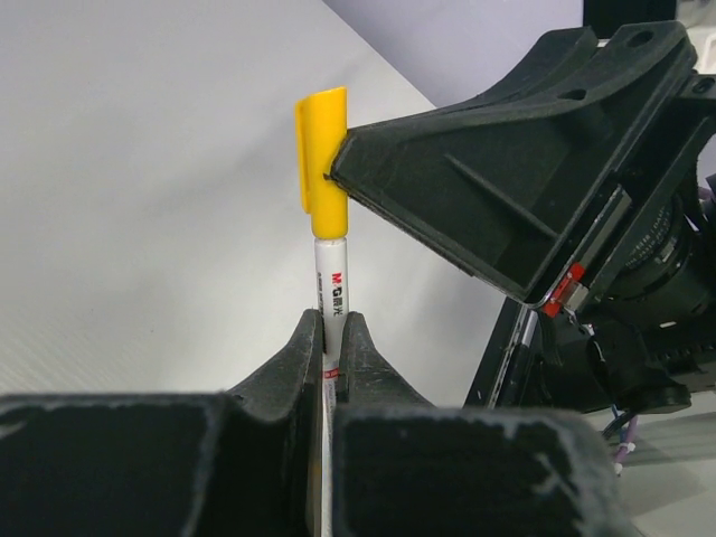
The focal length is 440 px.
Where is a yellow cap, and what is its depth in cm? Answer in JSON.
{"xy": [321, 116], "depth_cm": 11.3}
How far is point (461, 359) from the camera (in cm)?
40.0
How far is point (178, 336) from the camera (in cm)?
28.9
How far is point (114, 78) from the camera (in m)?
0.355
